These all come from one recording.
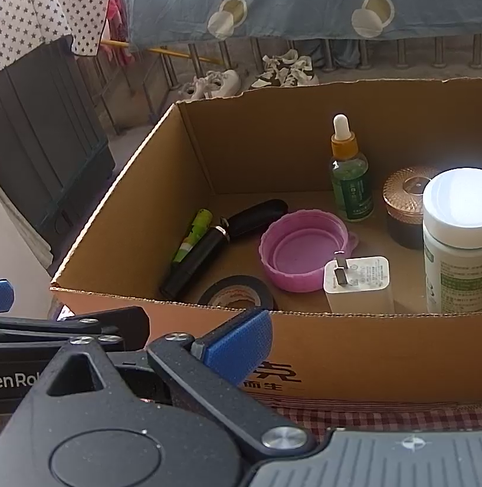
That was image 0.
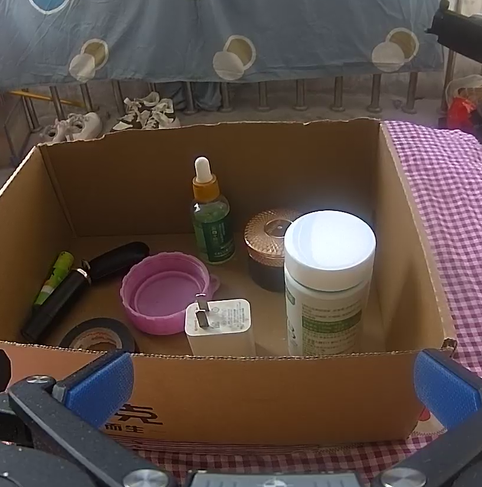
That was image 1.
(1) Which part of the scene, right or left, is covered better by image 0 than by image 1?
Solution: Left
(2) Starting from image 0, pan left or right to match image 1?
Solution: Right
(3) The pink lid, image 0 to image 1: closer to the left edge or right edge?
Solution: Left edge
